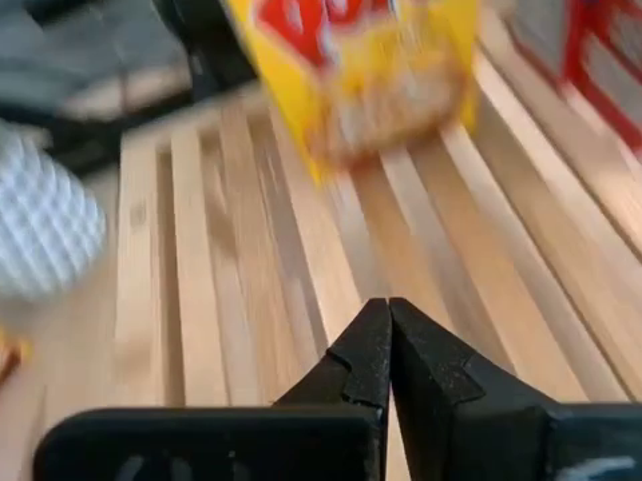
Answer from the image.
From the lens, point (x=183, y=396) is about 0.16 m away.
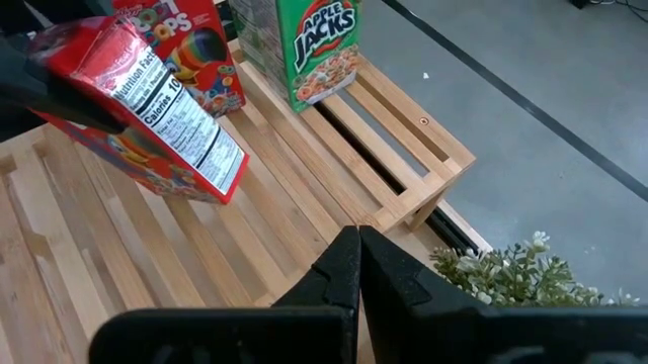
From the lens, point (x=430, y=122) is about 0.30 m away.
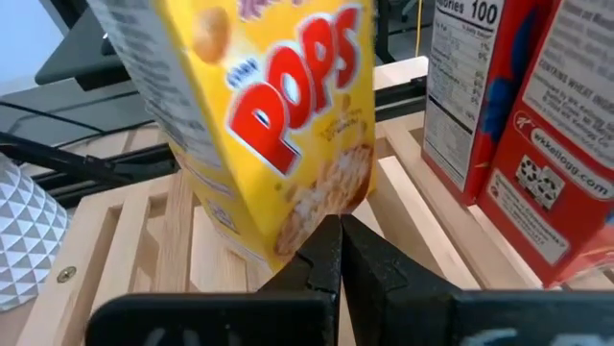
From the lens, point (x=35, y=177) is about 0.46 m away.
